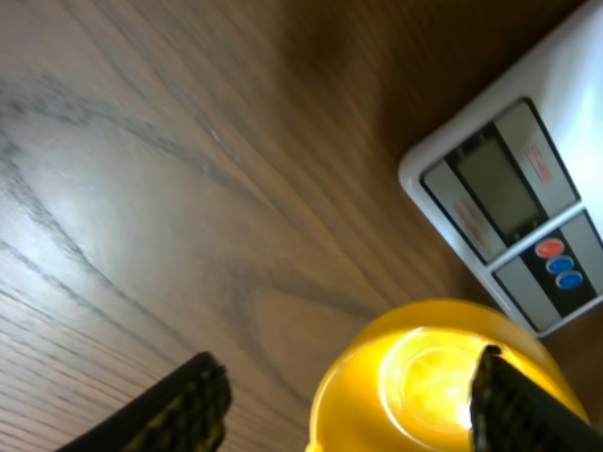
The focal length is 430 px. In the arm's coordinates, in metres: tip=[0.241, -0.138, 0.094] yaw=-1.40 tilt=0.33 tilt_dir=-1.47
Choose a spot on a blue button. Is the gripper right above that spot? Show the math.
Blue button: pixel (569, 279)
Spot straight below the gripper: (270, 199)
Gap right in the picture ≈ 0.155 m
Gap up in the picture ≈ -0.057 m
Picture right, in the arm's axes = (cos(yaw), sin(yaw)) = (cos(-1.40), sin(-1.40)) = (0.170, -0.985)
Picture up, in the arm's axes = (-sin(yaw), cos(yaw)) = (0.985, 0.170)
Move = gap right * picture right + gap up * picture up = 0.155 * (0.170, -0.985) + (-0.057) * (0.985, 0.170) = (-0.030, -0.162) m
Goal = tip + move = (0.241, -0.138) + (-0.030, -0.162) = (0.211, -0.300) m
Distance to move = sqrt((-0.030)^2 + (-0.162)^2) = 0.165 m
Lined up (within 0.02 m)? 0.165 >= 0.02, so no
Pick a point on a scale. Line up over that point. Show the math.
Scale: pixel (537, 180)
Spot straight below the gripper: (270, 199)
Gap right in the picture ≈ 0.117 m
Gap up in the picture ≈ 0.005 m
Picture right, in the arm's axes = (cos(yaw), sin(yaw)) = (cos(-1.40), sin(-1.40)) = (0.170, -0.985)
Picture up, in the arm's axes = (-sin(yaw), cos(yaw)) = (0.985, 0.170)
Move = gap right * picture right + gap up * picture up = 0.117 * (0.170, -0.985) + 0.005 * (0.985, 0.170) = (0.025, -0.114) m
Goal = tip + move = (0.241, -0.138) + (0.025, -0.114) = (0.266, -0.252) m
Distance to move = sqrt(0.025^2 + (-0.114)^2) = 0.117 m
Already lined up (within 0.02 m)? 0.117 >= 0.02, so no
